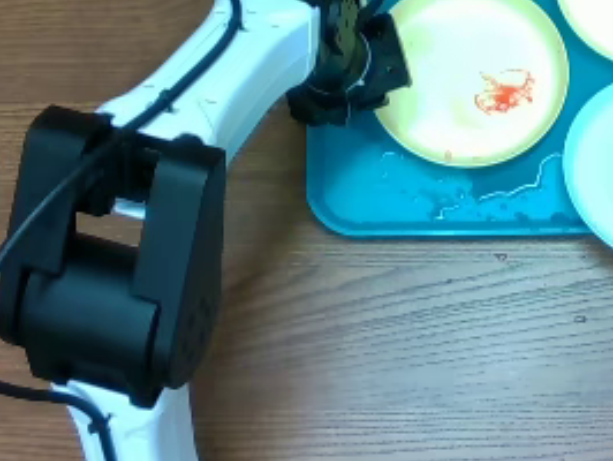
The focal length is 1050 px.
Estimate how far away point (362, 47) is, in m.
0.806
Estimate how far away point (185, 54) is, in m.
0.578
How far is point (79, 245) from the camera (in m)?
0.519
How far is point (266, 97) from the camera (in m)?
0.617
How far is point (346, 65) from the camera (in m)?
0.785
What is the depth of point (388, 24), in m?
0.854
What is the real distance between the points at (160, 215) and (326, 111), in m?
0.362
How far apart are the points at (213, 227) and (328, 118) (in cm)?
34.9
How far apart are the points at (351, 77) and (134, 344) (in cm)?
34.7
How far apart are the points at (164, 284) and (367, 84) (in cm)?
36.9
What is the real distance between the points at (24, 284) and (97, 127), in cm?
8.4
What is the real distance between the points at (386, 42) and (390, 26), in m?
0.014
